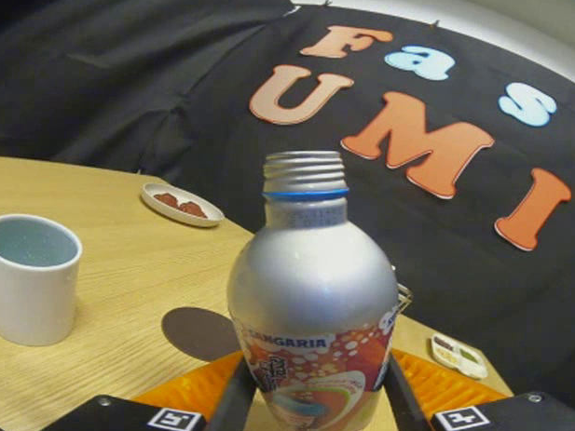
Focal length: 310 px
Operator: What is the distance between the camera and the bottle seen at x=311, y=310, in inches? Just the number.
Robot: 3.5
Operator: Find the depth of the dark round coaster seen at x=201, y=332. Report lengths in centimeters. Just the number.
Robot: 31.3
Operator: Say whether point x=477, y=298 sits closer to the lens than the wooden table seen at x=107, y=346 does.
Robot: No.
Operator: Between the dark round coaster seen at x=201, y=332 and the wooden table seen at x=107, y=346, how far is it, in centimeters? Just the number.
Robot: 11.9
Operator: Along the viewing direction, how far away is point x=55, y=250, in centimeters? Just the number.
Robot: 22.1
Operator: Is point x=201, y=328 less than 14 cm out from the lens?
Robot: No.
